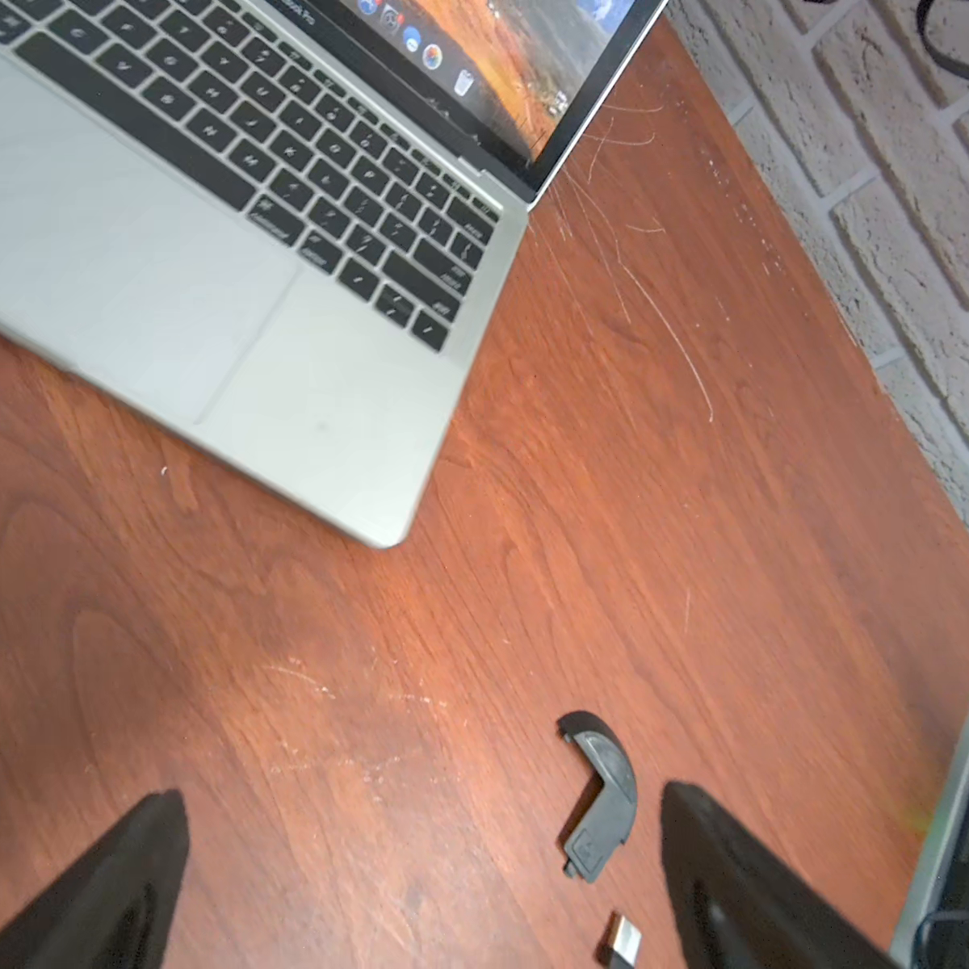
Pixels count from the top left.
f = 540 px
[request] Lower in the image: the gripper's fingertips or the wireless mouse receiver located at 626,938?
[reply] the wireless mouse receiver located at 626,938
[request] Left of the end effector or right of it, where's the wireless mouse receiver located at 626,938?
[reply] right
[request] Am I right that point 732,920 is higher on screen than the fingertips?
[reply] no
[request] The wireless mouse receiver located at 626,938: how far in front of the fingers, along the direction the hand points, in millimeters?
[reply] 59 mm
